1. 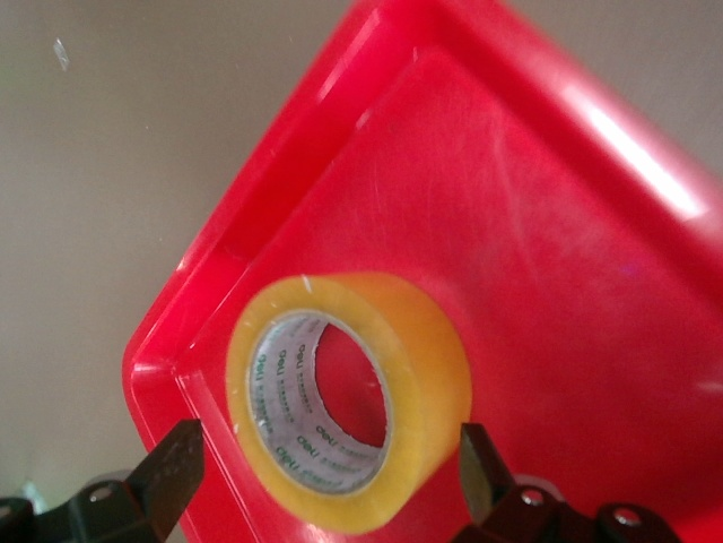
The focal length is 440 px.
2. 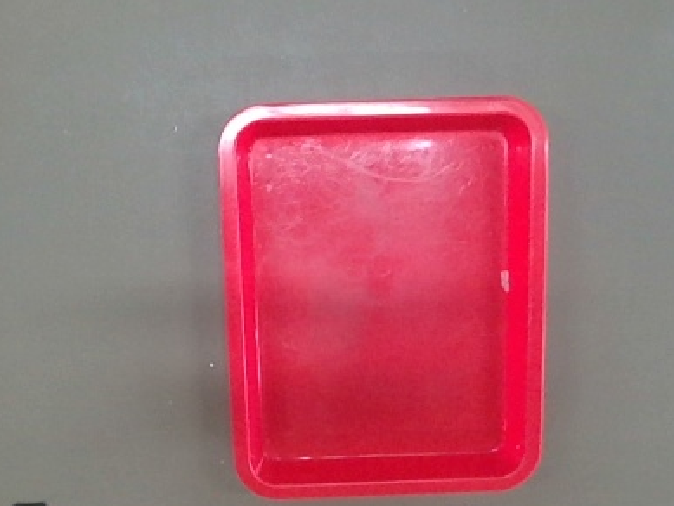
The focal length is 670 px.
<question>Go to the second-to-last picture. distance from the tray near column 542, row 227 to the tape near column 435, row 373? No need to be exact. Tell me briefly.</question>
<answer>Around 3 inches.</answer>
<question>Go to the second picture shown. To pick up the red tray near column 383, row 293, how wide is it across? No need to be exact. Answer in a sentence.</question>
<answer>It measures about 11 inches.</answer>
